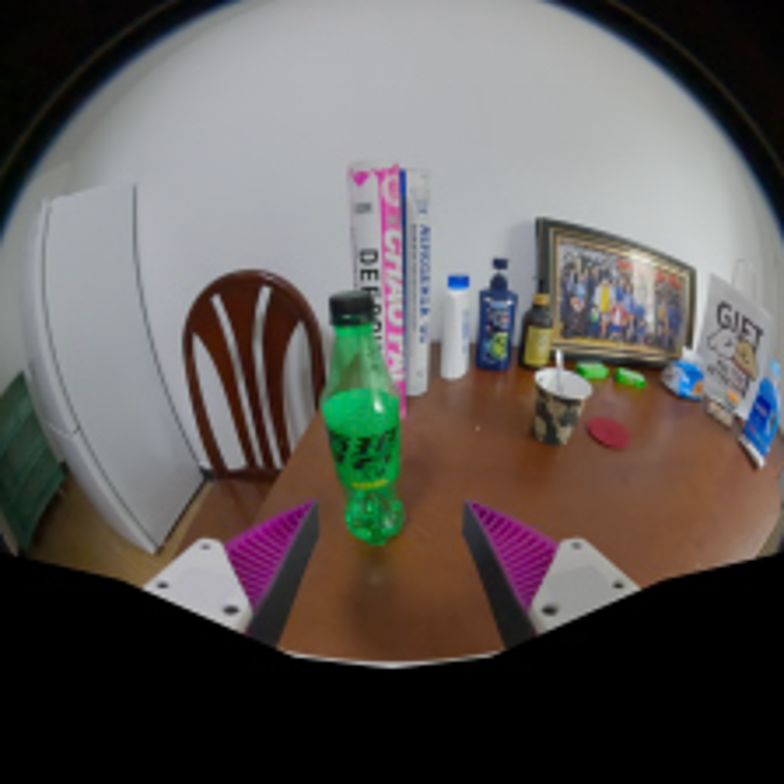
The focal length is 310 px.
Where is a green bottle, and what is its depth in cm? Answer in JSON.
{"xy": [362, 404], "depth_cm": 21.5}
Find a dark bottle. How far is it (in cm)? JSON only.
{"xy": [537, 323], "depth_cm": 59.2}
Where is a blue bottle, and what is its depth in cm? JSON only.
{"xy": [495, 302], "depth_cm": 57.0}
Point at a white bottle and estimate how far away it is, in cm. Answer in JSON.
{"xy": [456, 334], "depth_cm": 57.4}
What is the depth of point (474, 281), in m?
0.73
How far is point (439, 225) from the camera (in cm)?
67.0
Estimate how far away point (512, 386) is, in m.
0.59
